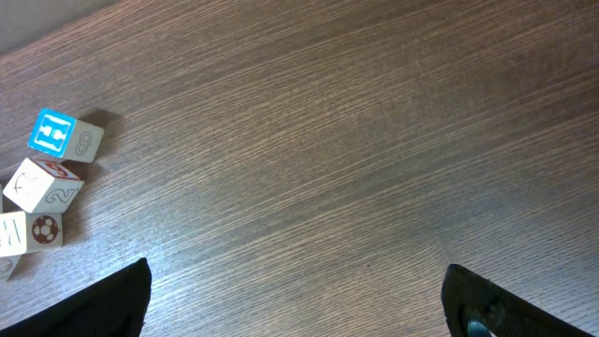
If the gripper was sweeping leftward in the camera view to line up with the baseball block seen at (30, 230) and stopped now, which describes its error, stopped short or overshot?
stopped short
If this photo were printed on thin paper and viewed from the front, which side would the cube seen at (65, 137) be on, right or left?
left
